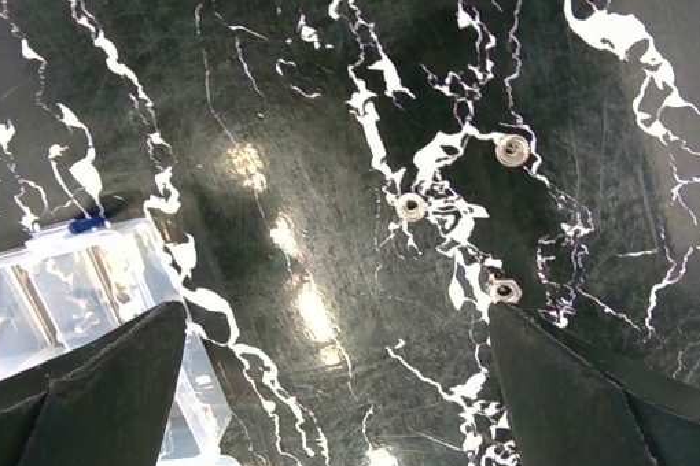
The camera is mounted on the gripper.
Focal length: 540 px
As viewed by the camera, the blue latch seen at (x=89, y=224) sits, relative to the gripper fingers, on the left.
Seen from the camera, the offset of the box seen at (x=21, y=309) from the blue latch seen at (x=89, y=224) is 6 centimeters left, 5 centimeters down and 5 centimeters forward.
